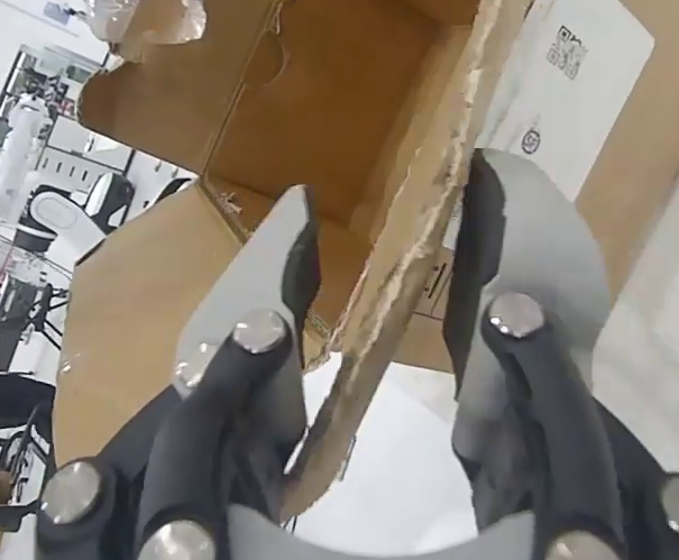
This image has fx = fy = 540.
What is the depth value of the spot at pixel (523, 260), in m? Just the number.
0.091

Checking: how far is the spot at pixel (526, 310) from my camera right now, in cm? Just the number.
8.3

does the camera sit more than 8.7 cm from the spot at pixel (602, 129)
yep

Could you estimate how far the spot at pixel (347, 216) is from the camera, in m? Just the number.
0.486

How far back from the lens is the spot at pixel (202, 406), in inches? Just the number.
3.1

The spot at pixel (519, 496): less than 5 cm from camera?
nope

